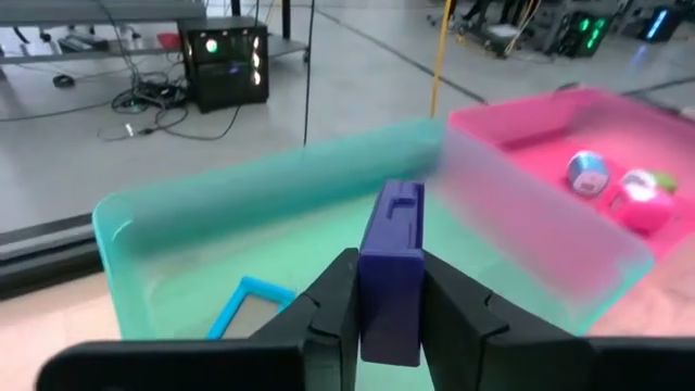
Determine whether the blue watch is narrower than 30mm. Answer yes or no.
yes
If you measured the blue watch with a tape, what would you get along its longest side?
58mm
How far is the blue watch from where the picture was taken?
84mm
